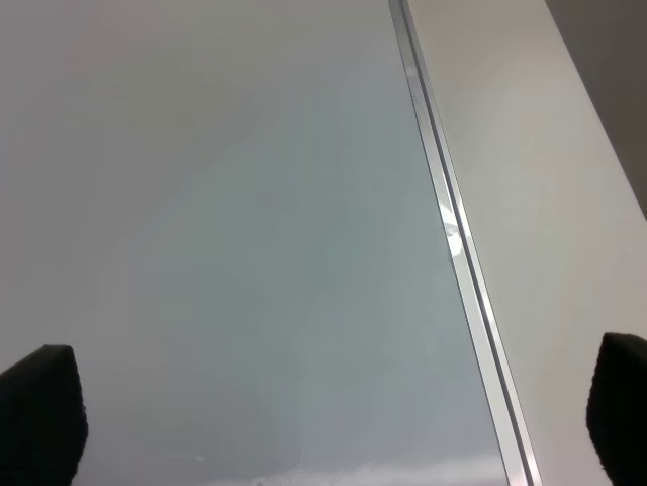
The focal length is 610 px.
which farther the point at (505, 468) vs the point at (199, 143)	The point at (199, 143)
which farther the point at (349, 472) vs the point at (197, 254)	The point at (197, 254)
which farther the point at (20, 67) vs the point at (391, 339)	The point at (20, 67)
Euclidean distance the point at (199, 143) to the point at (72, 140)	9.9 cm
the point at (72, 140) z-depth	47.8 cm
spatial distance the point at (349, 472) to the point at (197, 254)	17.8 cm
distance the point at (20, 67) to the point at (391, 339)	39.2 cm
